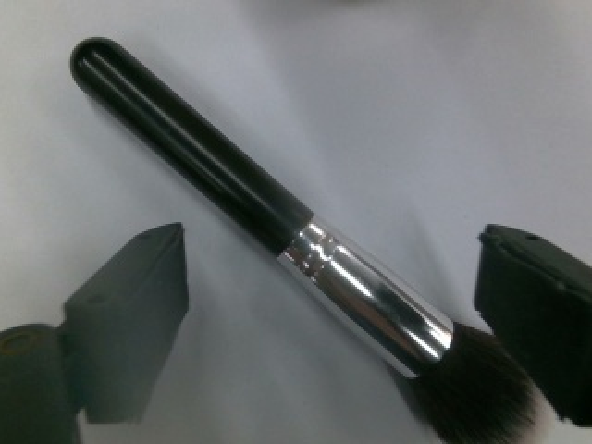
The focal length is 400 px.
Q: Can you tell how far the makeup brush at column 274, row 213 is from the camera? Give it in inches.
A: 4.2 in
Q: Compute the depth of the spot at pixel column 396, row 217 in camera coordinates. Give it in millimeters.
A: 125 mm
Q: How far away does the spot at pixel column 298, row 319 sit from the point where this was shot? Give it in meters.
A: 0.125 m
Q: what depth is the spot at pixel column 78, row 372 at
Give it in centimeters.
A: 6.2 cm
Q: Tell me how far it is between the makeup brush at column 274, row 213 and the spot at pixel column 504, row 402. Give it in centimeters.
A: 7.7 cm
